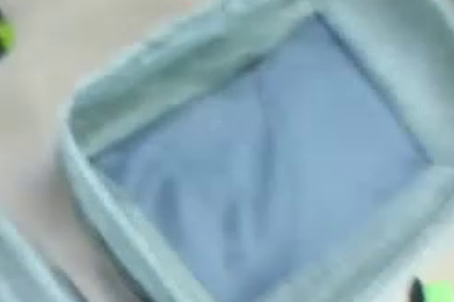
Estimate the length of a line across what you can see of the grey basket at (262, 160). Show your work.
Physical size ~ 21.6 cm
Edge pixels: (197, 12), (391, 286)
Apparent size = sqrt((391 - 197)**2 + (286 - 12)**2) = 336 px
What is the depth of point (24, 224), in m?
0.476
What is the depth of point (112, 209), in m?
0.375
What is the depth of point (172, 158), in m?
0.502
